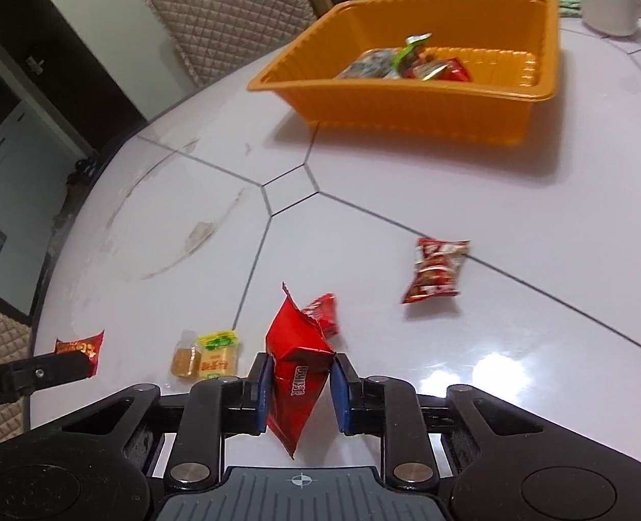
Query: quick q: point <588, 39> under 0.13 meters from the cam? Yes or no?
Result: No
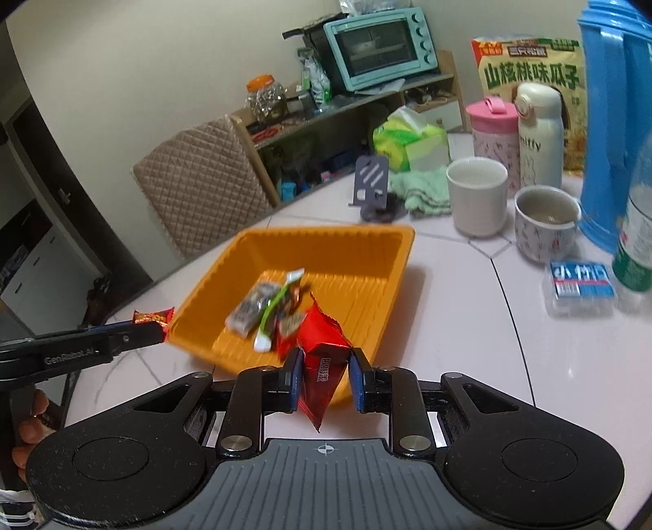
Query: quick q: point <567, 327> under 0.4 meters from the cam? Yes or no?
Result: Yes
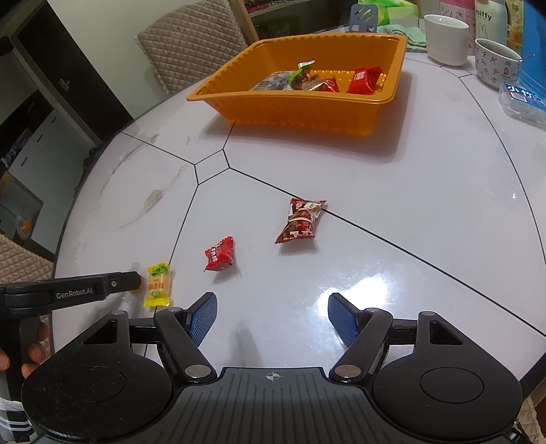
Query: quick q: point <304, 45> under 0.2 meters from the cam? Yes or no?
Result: No
